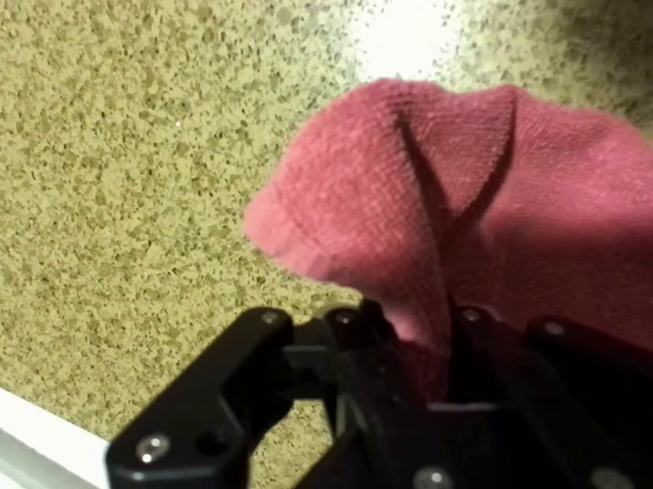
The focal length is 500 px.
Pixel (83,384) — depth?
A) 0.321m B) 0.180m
A) 0.321m
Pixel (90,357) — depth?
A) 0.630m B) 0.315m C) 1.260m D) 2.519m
B) 0.315m
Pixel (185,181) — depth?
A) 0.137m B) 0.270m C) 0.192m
B) 0.270m
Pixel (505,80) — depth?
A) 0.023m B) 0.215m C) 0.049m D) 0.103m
B) 0.215m
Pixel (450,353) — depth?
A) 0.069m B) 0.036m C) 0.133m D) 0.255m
C) 0.133m
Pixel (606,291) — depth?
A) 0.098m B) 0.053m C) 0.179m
C) 0.179m
